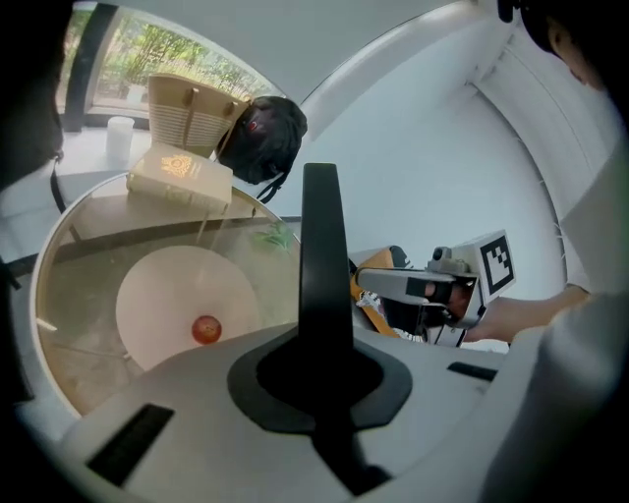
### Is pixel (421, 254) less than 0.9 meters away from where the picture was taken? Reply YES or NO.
NO

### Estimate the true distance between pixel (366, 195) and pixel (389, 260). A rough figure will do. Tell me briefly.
A string stretched from pixel (366, 195) to pixel (389, 260) would measure 0.8 meters.

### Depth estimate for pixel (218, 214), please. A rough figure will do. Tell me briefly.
Measured from the camera, pixel (218, 214) is 0.3 meters away.

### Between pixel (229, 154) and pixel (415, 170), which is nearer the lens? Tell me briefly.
Pixel (415, 170) and pixel (229, 154) differ in depth, and the closer of them is pixel (229, 154).

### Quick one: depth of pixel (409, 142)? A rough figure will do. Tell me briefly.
The camera sees pixel (409, 142) at a depth of 1.2 meters.

